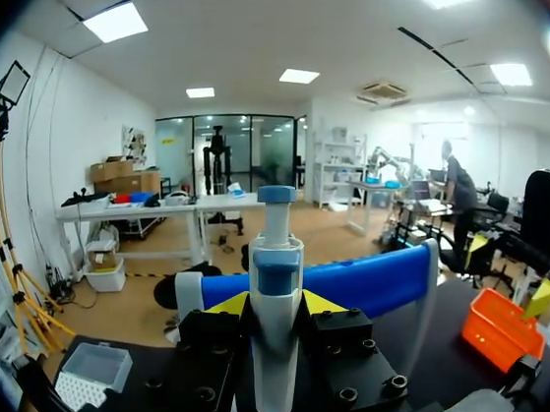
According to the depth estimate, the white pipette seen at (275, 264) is 0.10 m from the camera.
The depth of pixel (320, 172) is 4.50 m.
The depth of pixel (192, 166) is 5.42 m.
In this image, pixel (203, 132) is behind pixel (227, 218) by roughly 2.23 m.
